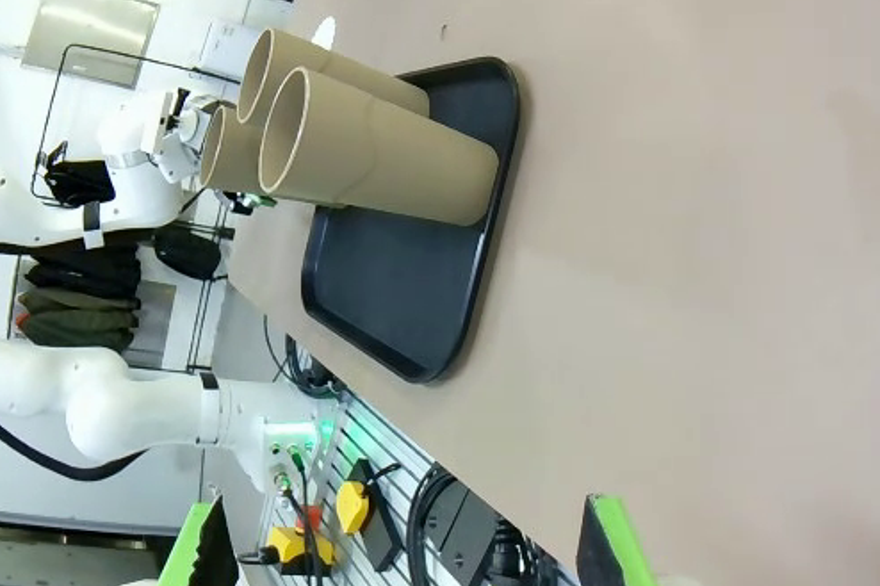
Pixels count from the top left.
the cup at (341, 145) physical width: 72 mm
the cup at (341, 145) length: 171 mm
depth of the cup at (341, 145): 389 mm
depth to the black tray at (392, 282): 583 mm
